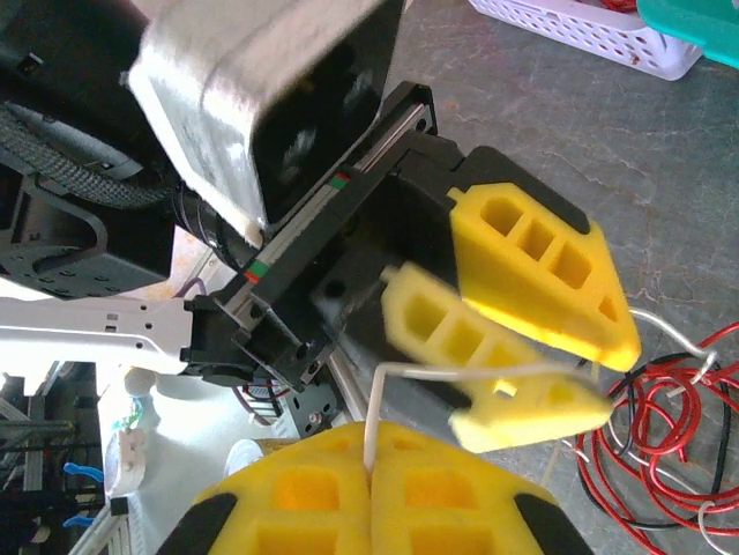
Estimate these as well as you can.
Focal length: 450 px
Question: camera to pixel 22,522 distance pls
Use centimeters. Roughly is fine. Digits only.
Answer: 222

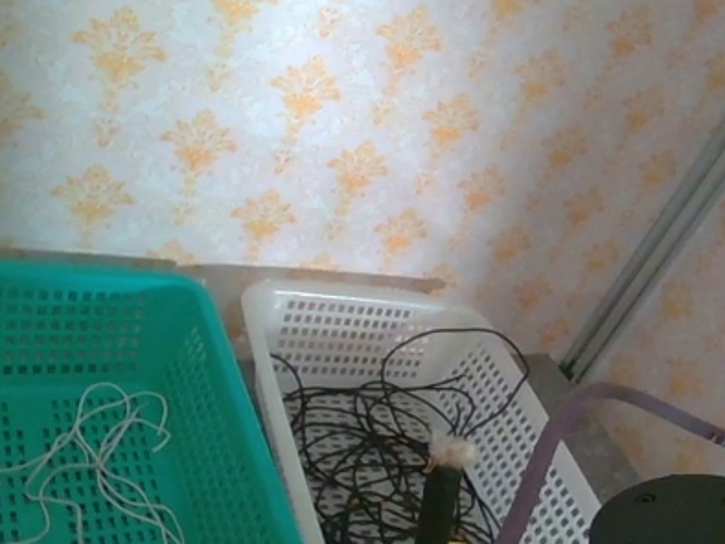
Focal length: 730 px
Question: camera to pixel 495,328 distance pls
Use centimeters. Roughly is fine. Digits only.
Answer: 88

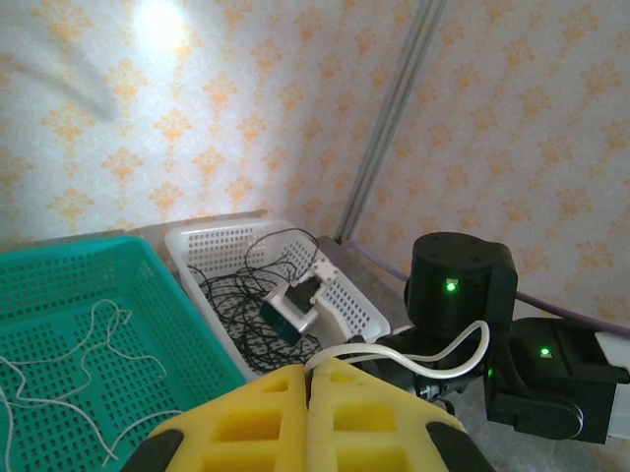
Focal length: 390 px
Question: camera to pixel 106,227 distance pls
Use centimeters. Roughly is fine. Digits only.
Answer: 62

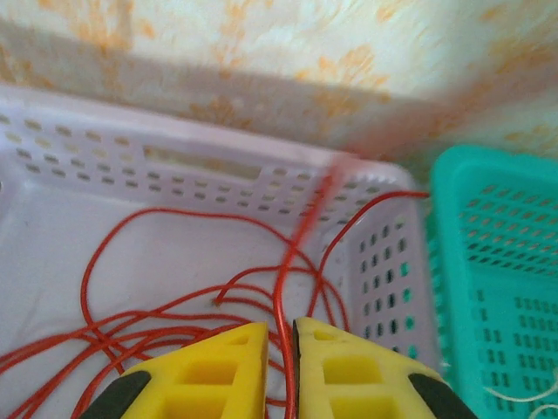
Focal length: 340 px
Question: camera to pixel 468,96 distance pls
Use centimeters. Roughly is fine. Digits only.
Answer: 20

